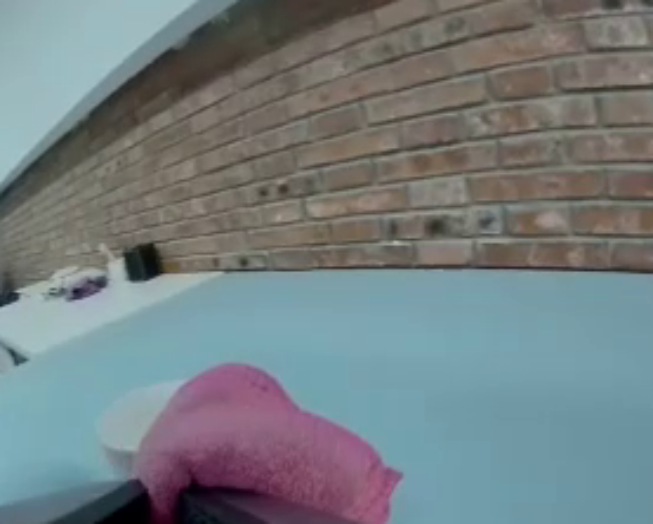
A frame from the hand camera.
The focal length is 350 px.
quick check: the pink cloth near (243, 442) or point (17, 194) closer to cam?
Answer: The pink cloth near (243, 442), I think.
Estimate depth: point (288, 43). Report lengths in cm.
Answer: It's roughly 73.9 centimeters from the lens.
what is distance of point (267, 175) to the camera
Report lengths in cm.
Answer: About 85.4 centimeters from the camera.
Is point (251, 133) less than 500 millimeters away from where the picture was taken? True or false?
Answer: false
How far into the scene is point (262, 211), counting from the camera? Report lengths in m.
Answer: It's 0.884 meters away.
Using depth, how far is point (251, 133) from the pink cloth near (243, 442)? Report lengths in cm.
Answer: Around 84.4 centimeters, point to point.
